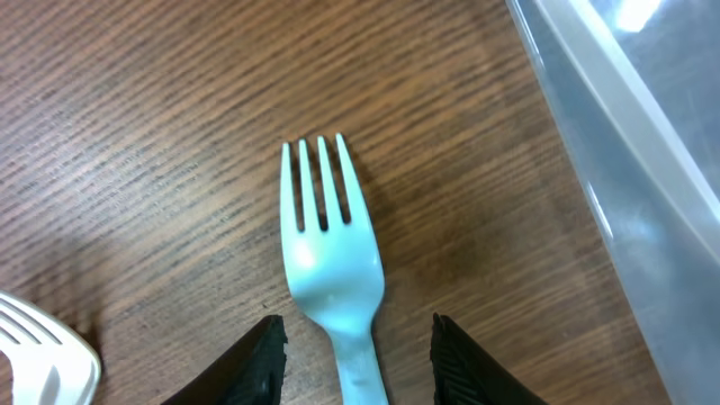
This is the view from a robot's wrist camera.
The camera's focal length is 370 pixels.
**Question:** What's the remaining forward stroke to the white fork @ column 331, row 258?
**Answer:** approximately 1.3 cm

